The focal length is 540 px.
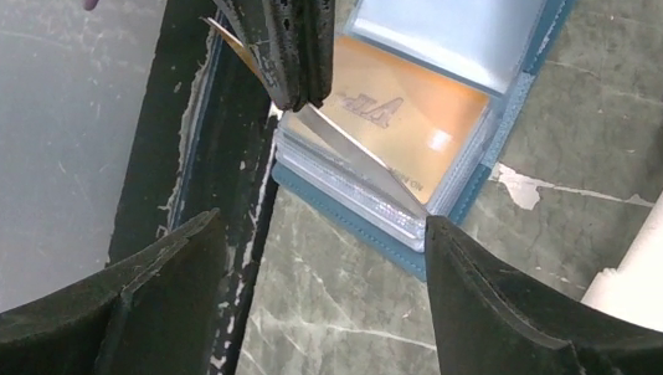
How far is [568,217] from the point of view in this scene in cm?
21.5

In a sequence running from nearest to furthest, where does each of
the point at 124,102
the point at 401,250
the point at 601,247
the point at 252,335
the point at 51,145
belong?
the point at 601,247 < the point at 401,250 < the point at 252,335 < the point at 124,102 < the point at 51,145

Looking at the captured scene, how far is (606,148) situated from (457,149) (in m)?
0.058

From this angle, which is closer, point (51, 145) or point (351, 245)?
point (351, 245)

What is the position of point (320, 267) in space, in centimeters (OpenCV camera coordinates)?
(-0.5, 4.0, 27.7)

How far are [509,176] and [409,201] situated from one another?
46 mm

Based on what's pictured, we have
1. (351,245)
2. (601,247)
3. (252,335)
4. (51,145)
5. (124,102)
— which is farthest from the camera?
(51,145)

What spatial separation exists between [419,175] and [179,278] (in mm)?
136

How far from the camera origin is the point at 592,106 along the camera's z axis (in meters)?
0.214

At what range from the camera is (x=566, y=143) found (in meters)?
0.218

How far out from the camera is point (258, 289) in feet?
0.972

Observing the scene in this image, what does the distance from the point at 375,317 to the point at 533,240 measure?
0.082m

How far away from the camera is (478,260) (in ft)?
0.350

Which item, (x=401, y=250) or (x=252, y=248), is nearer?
(x=401, y=250)

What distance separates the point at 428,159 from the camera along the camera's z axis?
0.742 feet

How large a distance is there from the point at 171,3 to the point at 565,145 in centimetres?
26.6

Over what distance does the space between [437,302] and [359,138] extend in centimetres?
13.0

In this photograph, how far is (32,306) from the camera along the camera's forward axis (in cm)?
8.7

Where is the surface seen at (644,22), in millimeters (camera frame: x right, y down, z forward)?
(124, -65, 206)

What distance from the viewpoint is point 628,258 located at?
157 mm

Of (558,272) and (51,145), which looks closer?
(558,272)

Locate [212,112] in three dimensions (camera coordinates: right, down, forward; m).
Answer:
(-0.072, -0.046, 0.329)

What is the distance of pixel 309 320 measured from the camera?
0.277 metres
